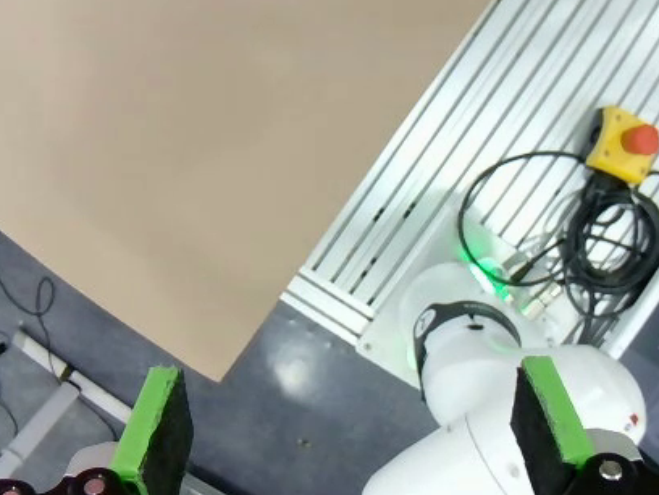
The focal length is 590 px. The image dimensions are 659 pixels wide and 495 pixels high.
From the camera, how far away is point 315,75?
0.58m

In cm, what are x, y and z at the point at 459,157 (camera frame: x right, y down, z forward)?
(16.6, -11.4, 73.3)

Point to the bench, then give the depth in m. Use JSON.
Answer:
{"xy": [194, 44], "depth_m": 0.581}

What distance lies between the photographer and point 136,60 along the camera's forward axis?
0.59 metres

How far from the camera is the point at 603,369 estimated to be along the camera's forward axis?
0.41m

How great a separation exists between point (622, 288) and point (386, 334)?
33.5cm

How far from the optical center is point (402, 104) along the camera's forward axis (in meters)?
0.58

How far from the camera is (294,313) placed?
1627 millimetres

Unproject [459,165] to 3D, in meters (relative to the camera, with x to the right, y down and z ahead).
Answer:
(0.167, -0.104, 0.736)

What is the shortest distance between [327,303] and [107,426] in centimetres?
130.9

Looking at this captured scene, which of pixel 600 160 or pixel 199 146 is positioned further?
pixel 600 160

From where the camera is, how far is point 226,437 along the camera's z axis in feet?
5.75

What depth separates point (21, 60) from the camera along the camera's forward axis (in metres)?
0.60

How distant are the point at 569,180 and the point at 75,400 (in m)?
1.51

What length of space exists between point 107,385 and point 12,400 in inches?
15.92

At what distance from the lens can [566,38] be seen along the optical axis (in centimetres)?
67.8

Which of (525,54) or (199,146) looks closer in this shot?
(199,146)

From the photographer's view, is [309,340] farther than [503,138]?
Yes
